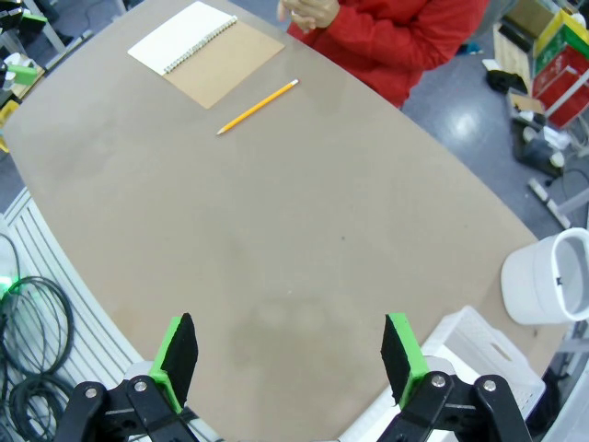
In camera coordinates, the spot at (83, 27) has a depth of 178.6 cm.
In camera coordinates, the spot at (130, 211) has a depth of 50.2 cm.
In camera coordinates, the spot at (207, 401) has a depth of 43.0 cm.
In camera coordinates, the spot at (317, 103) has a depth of 56.2 cm.
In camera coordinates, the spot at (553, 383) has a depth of 117.9 cm.
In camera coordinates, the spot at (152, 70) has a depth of 58.2 cm.
